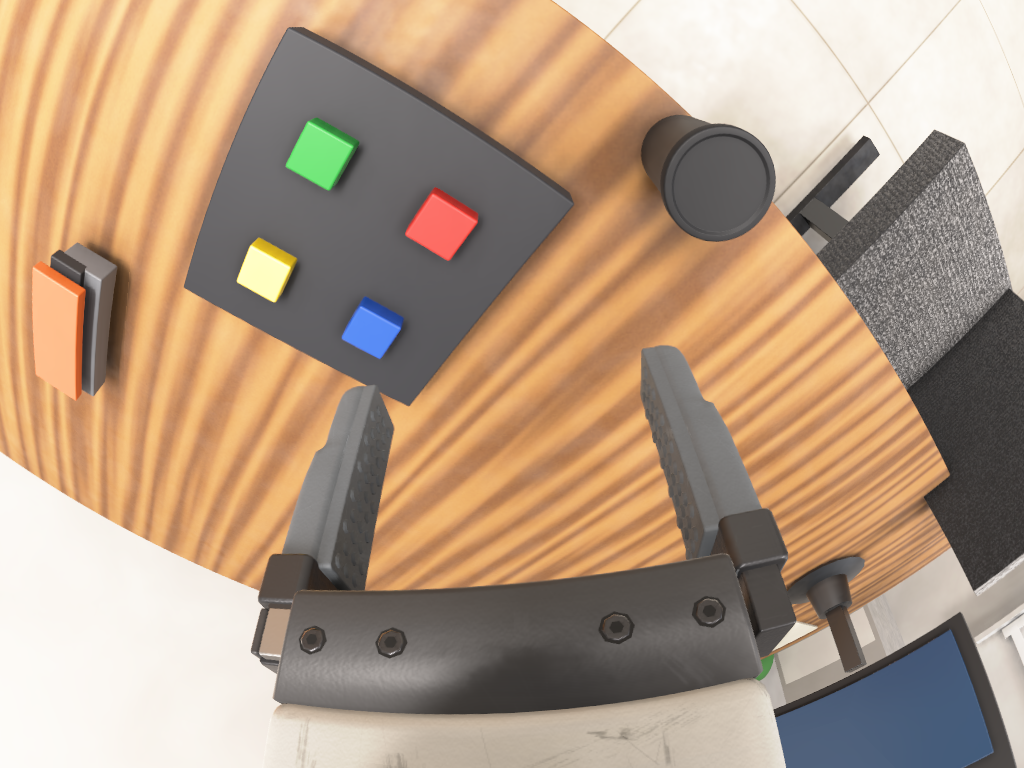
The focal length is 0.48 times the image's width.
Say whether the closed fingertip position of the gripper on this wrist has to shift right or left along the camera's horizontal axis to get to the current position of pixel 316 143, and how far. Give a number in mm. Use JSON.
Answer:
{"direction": "left", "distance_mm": 129}

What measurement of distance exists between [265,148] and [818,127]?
1.25 metres

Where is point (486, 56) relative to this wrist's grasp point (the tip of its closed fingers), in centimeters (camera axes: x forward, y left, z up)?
(17.0, 1.8, 23.6)

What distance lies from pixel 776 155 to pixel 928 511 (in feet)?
2.95

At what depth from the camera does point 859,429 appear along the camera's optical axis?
56.2 cm

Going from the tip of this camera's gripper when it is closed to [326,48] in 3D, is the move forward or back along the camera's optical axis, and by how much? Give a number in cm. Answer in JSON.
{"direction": "forward", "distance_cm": 12.6}

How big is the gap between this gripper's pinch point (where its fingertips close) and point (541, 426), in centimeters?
40.8

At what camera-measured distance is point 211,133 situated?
1.043ft

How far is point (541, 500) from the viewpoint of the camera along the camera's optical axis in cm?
62.0

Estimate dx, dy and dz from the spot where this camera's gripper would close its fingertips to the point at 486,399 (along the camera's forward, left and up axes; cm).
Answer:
(37.8, 2.6, -1.4)

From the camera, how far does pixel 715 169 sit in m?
0.27

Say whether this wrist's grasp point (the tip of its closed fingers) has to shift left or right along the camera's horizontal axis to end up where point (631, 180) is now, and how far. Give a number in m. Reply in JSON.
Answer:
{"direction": "right", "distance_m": 0.096}

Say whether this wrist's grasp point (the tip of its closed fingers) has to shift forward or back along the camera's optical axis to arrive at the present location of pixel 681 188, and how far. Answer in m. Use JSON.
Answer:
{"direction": "forward", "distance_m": 0.152}

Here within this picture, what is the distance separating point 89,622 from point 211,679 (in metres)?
0.33

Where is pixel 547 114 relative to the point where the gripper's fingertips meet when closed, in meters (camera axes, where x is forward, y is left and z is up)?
(0.200, -0.027, 0.202)

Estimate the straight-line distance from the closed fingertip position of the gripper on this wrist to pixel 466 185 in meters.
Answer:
0.24

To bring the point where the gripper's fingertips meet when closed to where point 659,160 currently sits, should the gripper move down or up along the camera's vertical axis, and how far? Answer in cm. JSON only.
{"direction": "up", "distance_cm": 15.2}

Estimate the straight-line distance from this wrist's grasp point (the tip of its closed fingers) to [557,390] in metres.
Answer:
0.38

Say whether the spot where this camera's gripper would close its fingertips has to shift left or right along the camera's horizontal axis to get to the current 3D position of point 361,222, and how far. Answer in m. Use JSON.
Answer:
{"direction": "left", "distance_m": 0.110}

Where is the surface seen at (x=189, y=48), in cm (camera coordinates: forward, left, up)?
(26.8, 25.5, 26.5)
